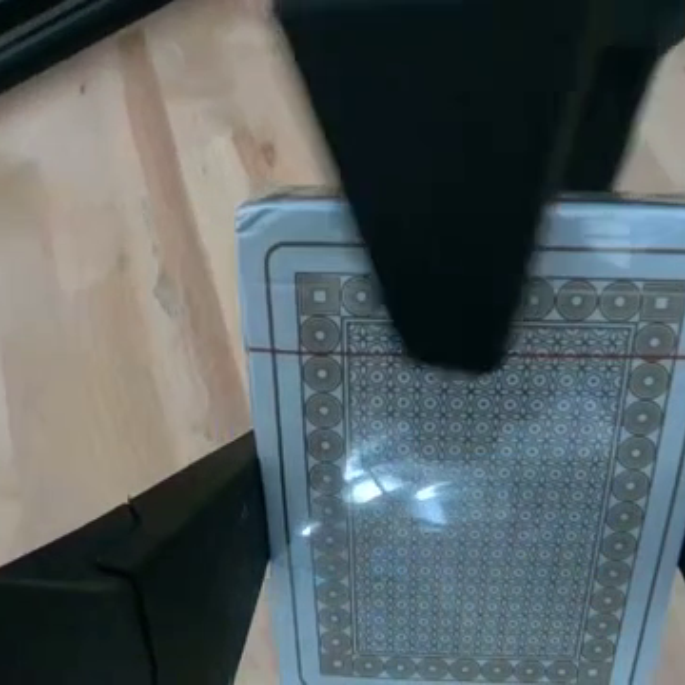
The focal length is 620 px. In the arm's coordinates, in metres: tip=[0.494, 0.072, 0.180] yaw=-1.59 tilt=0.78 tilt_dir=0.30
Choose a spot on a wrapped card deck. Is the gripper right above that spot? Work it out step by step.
Wrapped card deck: at (495, 474)
Spot straight below the gripper: (464, 452)
Offset right in the picture ~ 0.008 m
Offset up in the picture ~ -0.007 m
Picture right, in the arm's axes = (cos(yaw), sin(yaw)) = (cos(-1.59), sin(-1.59)) = (-0.019, -1.000)
Picture up, in the arm's axes = (-sin(yaw), cos(yaw)) = (1.000, -0.019)
Move = offset right * picture right + offset up * picture up = 0.008 * (-0.019, -1.000) + (-0.007) * (1.000, -0.019) = (-0.007, -0.008) m
Target = tip + move = (0.494, 0.072) + (-0.007, -0.008) = (0.487, 0.064) m
Distance to move = sqrt((-0.007)**2 + (-0.008)**2) = 0.011 m
Lined up (within 0.02 m)? 0.011 < 0.02, so yes
